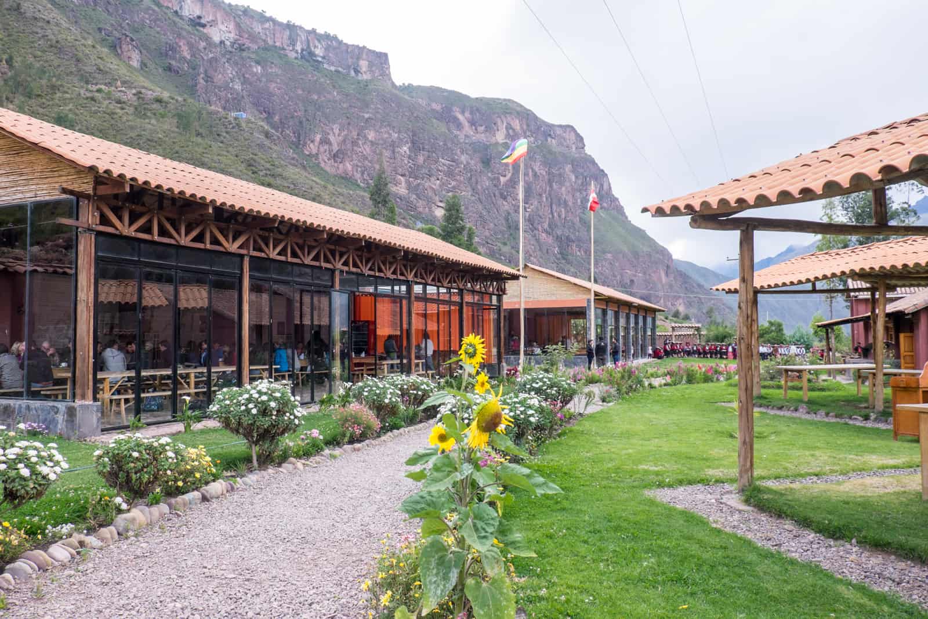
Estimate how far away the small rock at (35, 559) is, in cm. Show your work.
Opposite edges: (26, 551), (52, 567)
Physical size ~ 19.6 cm
Size in the image = sqrt((52 - 26)**2 + (567 - 551)**2) = 31 px
Focal length ~ 590 px
Depth = focal length * physical size / size in the image = 590 * 19.6 / 31 = 373.0 cm
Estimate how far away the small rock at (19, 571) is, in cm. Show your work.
Opposite edges: (7, 565), (32, 577)
Physical size ~ 17.0 cm
Size in the image = sqrt((32 - 7)**2 + (577 - 565)**2) = 28 px
Depth = focal length * physical size / size in the image = 590 * 17.0 / 28 = 358.2 cm
